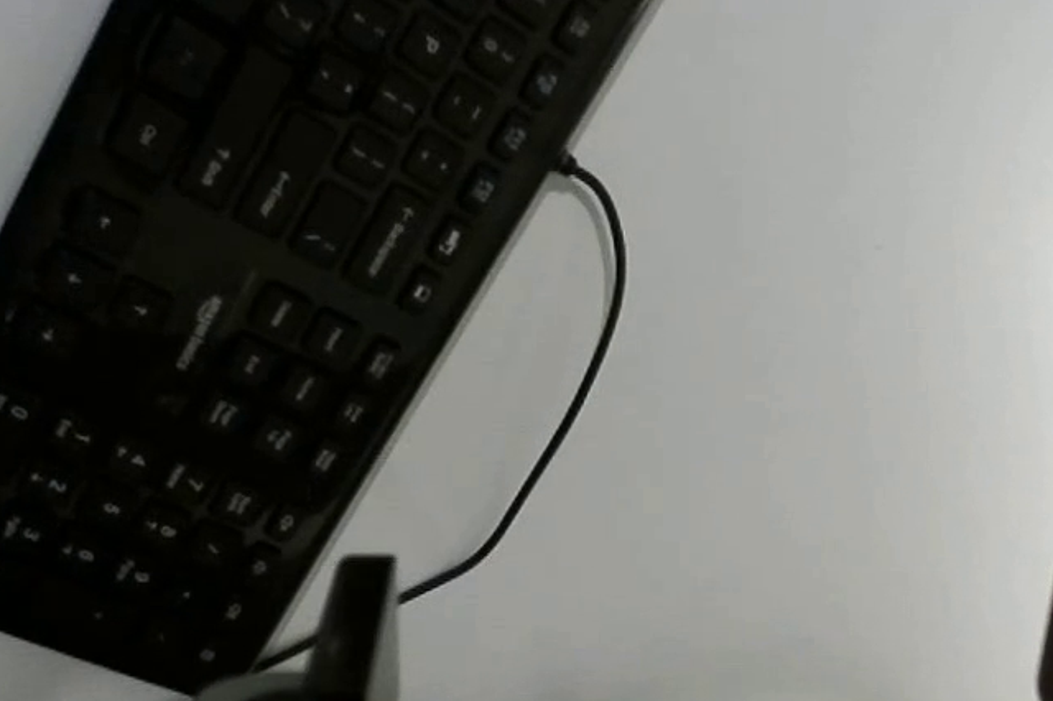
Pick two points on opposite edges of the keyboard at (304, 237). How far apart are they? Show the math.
Physical span: about 13.5 cm
Edge pixels: (65, 98), (456, 326)
Apparent span = sqrt((456 - 65)^2 + (326 - 98)^2) = 453 px
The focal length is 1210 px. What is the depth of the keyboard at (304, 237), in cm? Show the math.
Distance = focal length * physical span / apparent span = 1210 * 13.5 / 453 = 36.1 cm
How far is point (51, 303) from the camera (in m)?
0.363
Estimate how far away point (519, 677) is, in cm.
50.7
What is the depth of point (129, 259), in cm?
36.3
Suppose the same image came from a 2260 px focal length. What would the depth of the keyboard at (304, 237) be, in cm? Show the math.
Distance = focal length * physical span / apparent span = 2260 * 13.5 / 453 = 67.4 cm
